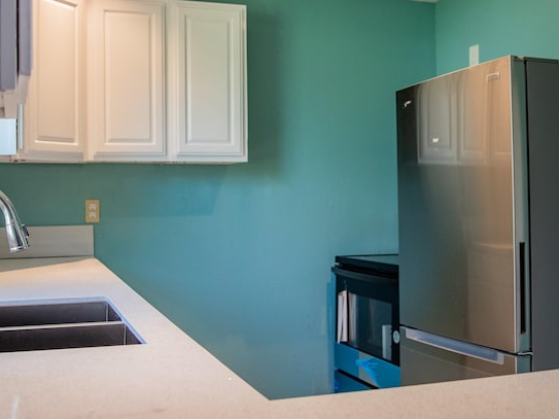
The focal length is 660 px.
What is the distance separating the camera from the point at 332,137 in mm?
3535

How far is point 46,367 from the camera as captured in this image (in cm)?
116

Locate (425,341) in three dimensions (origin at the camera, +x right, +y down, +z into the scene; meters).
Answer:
(0.59, 0.53, 2.67)

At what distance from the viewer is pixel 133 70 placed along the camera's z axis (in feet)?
9.38

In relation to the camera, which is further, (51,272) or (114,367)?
(51,272)

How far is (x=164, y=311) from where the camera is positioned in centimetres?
322

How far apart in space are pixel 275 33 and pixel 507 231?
1.72 meters

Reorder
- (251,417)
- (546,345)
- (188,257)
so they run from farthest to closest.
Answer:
(188,257)
(546,345)
(251,417)

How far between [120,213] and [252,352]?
3.22ft

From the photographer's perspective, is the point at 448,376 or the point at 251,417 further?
the point at 448,376

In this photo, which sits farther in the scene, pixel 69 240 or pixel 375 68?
pixel 375 68

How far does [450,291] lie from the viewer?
2530 millimetres

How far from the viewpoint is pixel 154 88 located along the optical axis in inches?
114

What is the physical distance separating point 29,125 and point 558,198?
197cm

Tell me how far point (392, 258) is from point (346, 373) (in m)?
0.62

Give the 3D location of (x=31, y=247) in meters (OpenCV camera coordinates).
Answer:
(-1.14, 0.18, 3.01)

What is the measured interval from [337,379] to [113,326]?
2.01m

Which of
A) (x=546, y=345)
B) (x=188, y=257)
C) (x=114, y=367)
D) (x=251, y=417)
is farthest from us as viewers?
(x=188, y=257)

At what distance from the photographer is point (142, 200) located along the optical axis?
318 centimetres

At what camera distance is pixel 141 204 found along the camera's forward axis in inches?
125

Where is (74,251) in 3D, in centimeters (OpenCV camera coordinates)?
(-96, 20, 307)

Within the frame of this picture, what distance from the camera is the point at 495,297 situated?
7.61 feet

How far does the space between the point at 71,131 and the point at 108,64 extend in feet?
1.12
